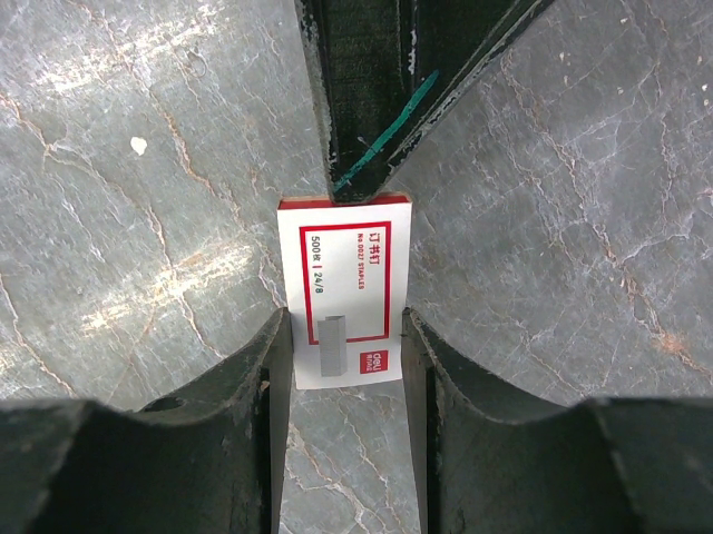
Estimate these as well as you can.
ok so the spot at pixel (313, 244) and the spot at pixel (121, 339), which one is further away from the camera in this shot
spot at pixel (121, 339)
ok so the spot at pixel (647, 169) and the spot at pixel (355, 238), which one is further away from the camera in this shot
spot at pixel (647, 169)
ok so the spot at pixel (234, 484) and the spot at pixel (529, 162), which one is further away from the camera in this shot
spot at pixel (529, 162)
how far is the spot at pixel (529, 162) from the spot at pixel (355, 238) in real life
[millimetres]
124
